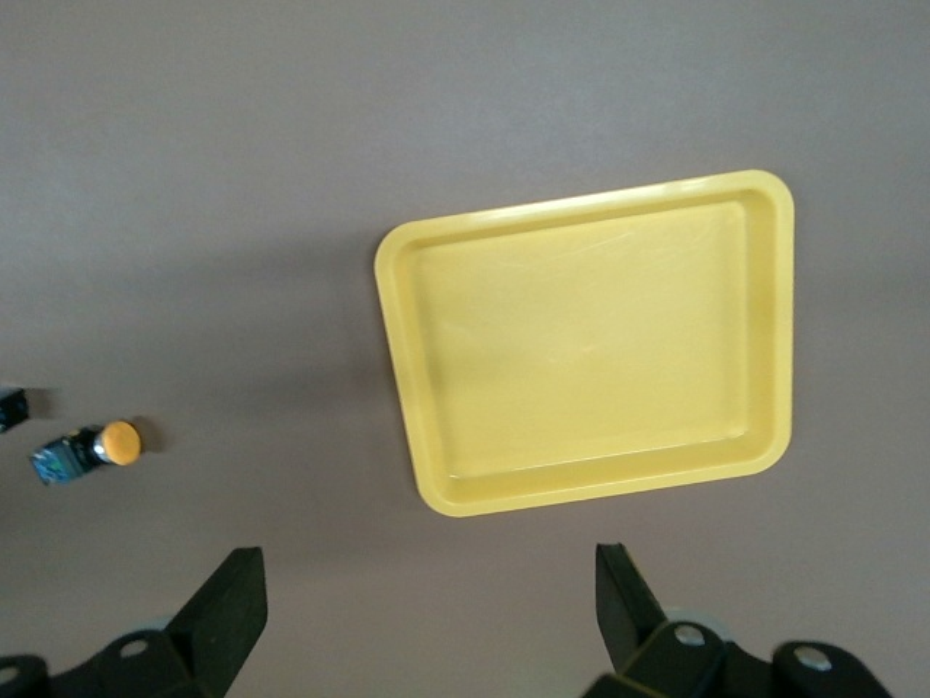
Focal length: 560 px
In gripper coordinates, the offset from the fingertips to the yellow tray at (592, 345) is 12.3 cm to the right, 2.6 cm up and 33.5 cm forward.
